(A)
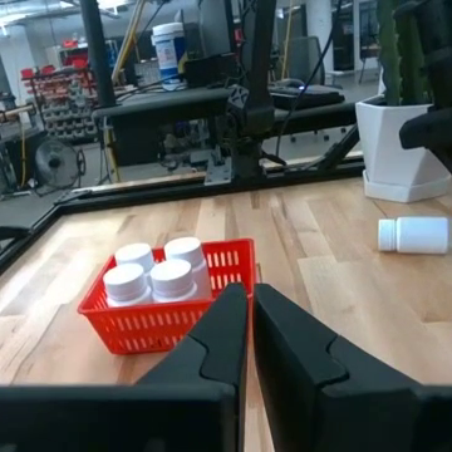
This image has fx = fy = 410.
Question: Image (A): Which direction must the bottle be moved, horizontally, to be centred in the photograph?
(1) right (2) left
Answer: 2

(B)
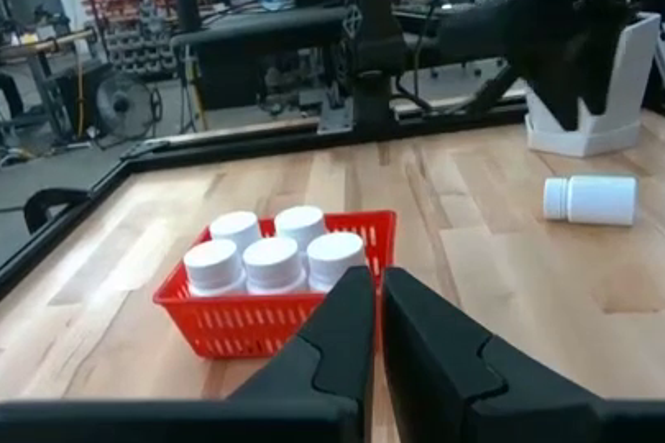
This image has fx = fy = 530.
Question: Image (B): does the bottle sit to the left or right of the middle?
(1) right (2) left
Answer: 1

